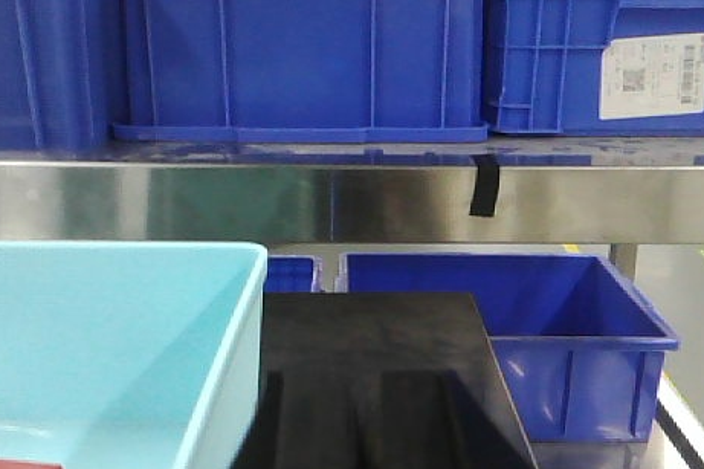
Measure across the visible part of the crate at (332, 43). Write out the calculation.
Physical size ≈ 31.8 cm
Opposite edges: (126, 42), (478, 45)
Apparent size = √((478 - 126)² + (45 - 42)²) = 352 px
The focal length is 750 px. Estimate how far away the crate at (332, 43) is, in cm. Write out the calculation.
Distance from the camera = focal length × physical size / apparent size = 750 × 31.8 / 352 = 67.8 cm
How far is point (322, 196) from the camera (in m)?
0.532
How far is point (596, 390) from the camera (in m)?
1.176
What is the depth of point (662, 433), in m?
1.270
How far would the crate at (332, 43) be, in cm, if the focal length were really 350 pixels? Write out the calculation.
Distance from the camera = focal length × physical size / apparent size = 350 × 31.8 / 352 = 31.6 cm
